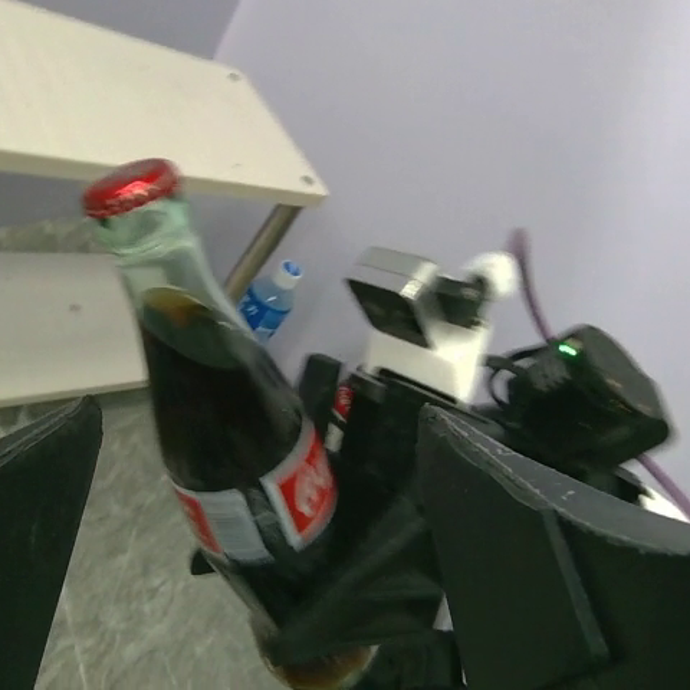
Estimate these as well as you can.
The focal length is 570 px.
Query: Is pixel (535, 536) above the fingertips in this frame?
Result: No.
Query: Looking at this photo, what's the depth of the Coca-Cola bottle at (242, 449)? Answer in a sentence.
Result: The distance between the lens and the Coca-Cola bottle at (242, 449) is 18.4 cm.
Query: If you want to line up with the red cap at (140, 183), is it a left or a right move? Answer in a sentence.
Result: To grasp the red cap at (140, 183), the jaws have to slide left.
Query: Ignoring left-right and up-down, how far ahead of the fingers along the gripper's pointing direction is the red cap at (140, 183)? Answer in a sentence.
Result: Only counting the approach direction, the red cap at (140, 183) is forward of the fingertip plane by 4.6 cm.
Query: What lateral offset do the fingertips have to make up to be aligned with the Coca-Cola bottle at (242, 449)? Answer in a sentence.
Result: Laterally, the Coca-Cola bottle at (242, 449) lies away from the gripper tips by 0.7 cm to the left.
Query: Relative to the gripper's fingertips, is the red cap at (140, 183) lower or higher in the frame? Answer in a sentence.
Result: The red cap at (140, 183) is higher in the frame.
